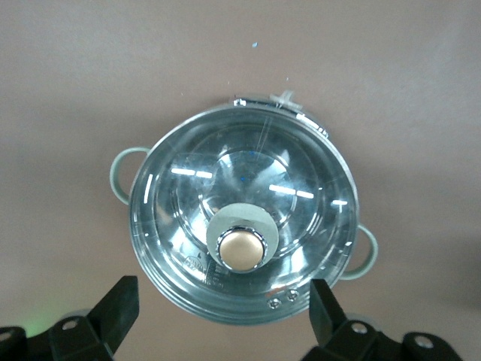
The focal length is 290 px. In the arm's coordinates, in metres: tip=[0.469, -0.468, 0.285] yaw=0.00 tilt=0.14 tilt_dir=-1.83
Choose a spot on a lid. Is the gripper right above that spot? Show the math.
Lid: at (244, 207)
Going straight down, the gripper lands at: (234, 235)
Gap right in the picture ≈ 0.009 m
Gap up in the picture ≈ 0.016 m
Picture right, in the arm's axes = (cos(yaw), sin(yaw)) = (cos(0.00), sin(0.00)) = (1.000, 0.000)
Picture up, in the arm's axes = (-sin(yaw), cos(yaw)) = (0.000, 1.000)
Move = gap right × picture right + gap up × picture up = 0.009 × (1.000, 0.000) + 0.016 × (0.000, 1.000) = (0.009, 0.016) m
Goal = tip + move = (0.469, -0.468) + (0.009, 0.016) = (0.478, -0.452) m
Distance to move = √(0.009² + 0.016²) = 0.018 m
Lined up (within 0.02 m)? 0.018 < 0.02, so yes
